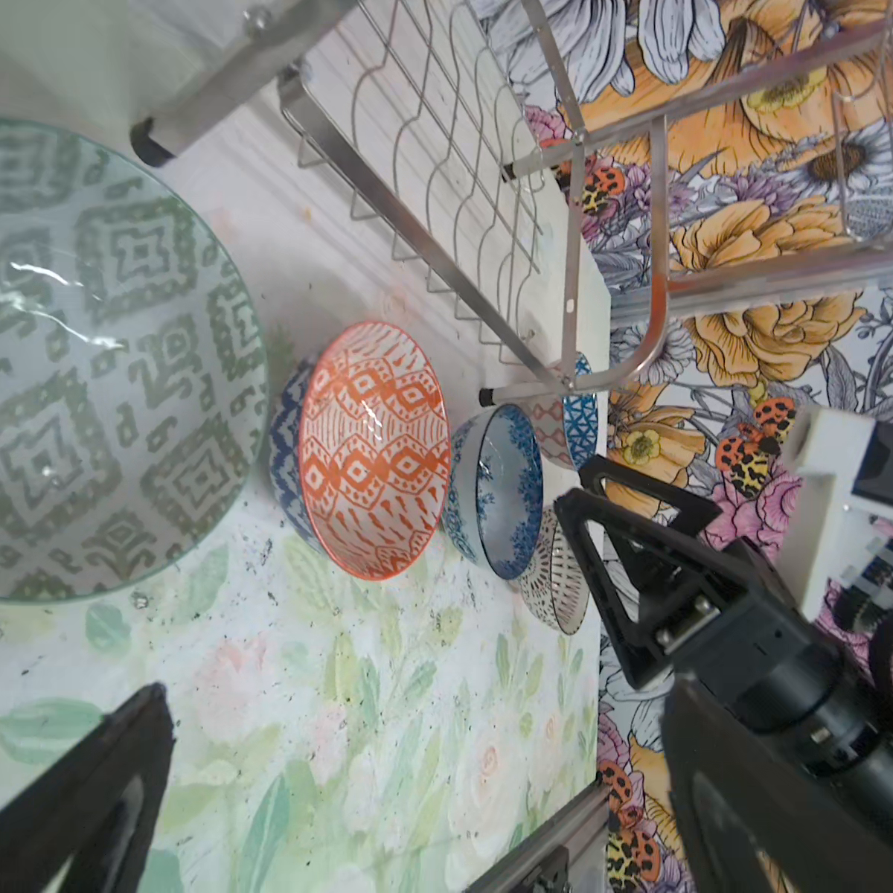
Seen from the gripper's frame, the fingertips reach the blue-white bowl seen at (291,398) by moving 5.2 cm to the left, 0.4 cm up and 13.5 cm forward.
